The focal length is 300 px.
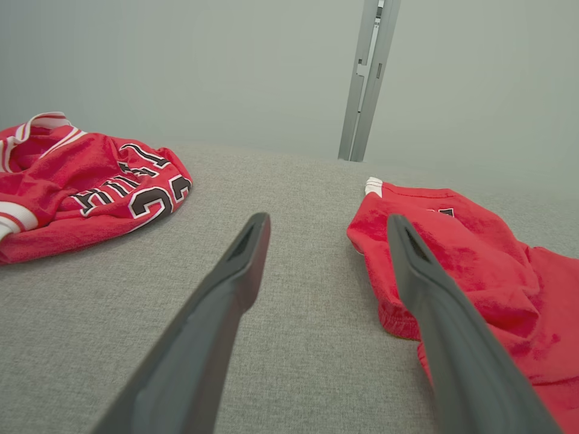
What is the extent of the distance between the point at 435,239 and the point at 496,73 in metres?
0.712

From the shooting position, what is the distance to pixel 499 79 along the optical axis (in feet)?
2.247

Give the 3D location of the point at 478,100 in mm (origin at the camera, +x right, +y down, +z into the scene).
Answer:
(502, -312, 718)

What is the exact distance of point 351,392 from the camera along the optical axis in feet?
0.618

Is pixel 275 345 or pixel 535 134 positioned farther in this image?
pixel 535 134

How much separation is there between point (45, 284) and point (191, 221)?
12.3cm

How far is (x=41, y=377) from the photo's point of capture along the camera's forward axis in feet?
0.618

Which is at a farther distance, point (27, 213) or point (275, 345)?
point (27, 213)

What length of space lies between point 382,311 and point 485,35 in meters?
0.772

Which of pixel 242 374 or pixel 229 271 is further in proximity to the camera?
pixel 242 374

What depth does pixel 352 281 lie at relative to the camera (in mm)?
255

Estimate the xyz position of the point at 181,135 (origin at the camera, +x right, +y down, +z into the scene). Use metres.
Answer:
(-0.294, -0.224, 0.823)

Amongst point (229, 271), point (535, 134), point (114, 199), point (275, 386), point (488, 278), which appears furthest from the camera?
point (535, 134)

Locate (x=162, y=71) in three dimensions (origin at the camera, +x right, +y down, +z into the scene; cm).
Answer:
(-31.4, -36.3, 74.0)

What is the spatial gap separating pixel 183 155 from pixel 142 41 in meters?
0.457

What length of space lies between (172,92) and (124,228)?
2.005 ft

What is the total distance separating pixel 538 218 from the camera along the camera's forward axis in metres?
0.370

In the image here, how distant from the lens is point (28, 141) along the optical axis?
305 millimetres

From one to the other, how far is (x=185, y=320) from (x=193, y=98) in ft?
2.655

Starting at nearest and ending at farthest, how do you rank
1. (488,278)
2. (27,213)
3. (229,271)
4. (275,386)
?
(229,271) < (275,386) < (488,278) < (27,213)

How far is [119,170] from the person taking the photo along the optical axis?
0.335m

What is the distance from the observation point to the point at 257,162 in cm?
44.7

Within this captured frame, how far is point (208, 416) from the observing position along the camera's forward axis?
65 mm
